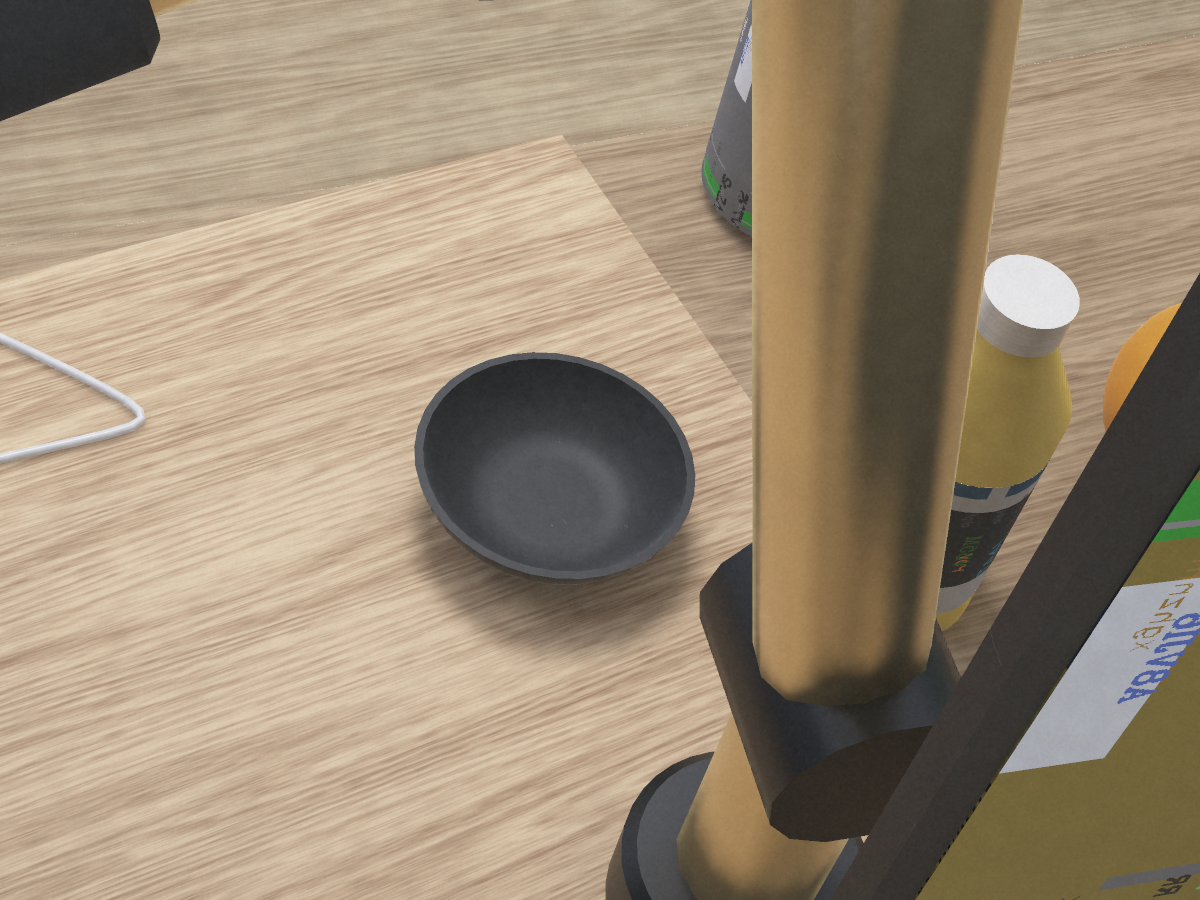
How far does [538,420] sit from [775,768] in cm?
25.5

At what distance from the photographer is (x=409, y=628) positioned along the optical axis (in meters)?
0.690

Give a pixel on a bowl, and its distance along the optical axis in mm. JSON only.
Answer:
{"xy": [554, 468], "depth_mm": 736}

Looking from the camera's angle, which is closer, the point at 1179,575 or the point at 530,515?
the point at 1179,575

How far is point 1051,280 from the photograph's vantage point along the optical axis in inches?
24.78

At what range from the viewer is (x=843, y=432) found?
412 mm

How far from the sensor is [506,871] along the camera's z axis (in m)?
0.641

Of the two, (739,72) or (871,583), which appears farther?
(739,72)

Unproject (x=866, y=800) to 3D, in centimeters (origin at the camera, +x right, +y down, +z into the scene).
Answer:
(6.8, 8.9, 52.9)

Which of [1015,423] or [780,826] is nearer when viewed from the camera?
[780,826]

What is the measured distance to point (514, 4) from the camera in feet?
6.292

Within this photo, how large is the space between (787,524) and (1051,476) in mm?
356

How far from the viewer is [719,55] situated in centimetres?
192.4

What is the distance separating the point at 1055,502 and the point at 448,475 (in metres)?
0.229

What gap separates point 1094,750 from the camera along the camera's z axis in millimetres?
325

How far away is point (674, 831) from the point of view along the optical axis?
2.036 feet

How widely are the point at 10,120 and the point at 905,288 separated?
146.8cm

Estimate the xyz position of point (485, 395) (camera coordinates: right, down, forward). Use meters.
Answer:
(-0.040, -0.019, 0.734)
